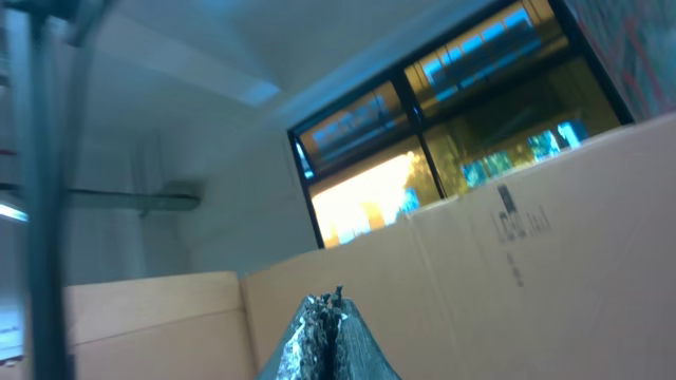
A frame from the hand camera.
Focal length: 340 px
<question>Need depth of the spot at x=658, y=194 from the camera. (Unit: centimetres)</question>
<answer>64</answer>
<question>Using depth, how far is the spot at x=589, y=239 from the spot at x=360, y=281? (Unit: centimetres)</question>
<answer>56</answer>
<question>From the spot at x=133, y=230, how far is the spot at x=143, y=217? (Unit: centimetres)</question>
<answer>19</answer>
